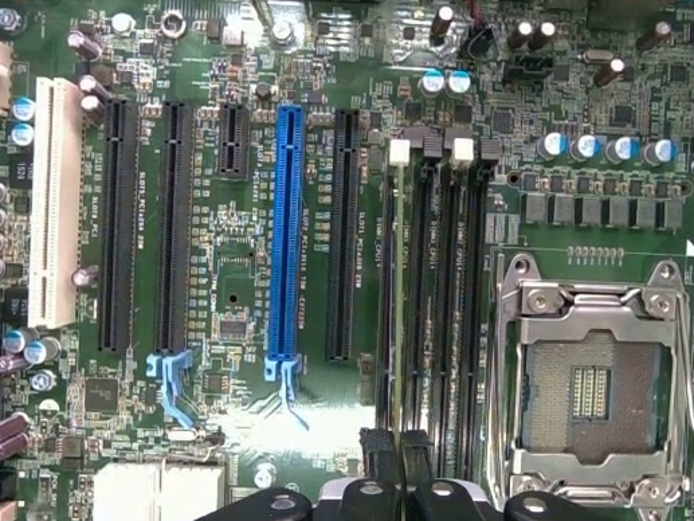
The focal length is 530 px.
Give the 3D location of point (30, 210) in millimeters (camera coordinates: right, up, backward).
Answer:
(-118, 19, -200)

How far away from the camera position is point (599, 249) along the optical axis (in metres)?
0.20

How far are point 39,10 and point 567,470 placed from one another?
0.859ft

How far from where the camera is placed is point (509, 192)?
0.649ft

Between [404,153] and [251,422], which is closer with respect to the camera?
[404,153]

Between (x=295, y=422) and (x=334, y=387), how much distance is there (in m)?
0.02

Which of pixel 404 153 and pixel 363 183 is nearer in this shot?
pixel 404 153

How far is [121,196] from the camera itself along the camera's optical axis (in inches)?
7.71

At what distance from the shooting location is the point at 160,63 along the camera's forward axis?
198 mm

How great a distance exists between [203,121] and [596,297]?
161 mm

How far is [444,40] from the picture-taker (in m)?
0.20

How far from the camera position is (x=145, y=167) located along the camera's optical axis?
19.9 cm

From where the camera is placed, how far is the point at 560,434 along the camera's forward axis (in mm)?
198

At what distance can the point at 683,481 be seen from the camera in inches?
7.75

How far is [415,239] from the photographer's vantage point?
0.647ft

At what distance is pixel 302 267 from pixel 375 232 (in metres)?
0.03

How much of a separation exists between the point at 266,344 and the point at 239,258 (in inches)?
1.33

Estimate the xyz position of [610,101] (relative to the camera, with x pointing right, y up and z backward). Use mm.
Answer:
(101, 61, -196)

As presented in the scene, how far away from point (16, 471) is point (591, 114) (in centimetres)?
25.6

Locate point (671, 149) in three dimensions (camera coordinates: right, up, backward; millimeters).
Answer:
(121, 41, -190)
